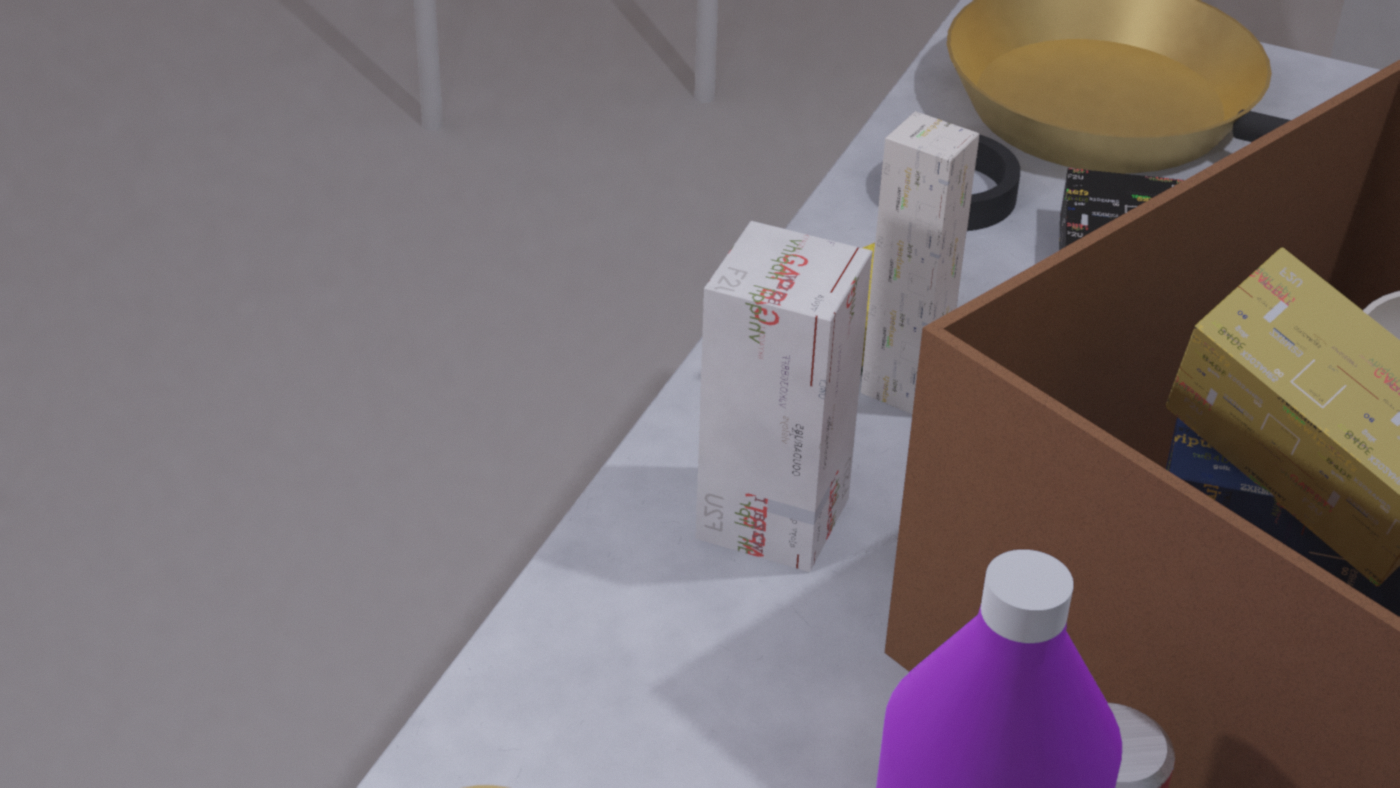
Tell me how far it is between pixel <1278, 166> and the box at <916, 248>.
21 cm
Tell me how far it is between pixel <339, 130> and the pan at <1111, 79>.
145 cm
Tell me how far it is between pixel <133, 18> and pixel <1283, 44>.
168 cm
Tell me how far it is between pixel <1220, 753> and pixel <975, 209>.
56 cm
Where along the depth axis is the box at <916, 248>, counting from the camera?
121 cm
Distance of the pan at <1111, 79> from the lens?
160 cm
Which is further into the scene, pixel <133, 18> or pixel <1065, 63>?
pixel <133, 18>
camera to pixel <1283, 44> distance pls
306 cm
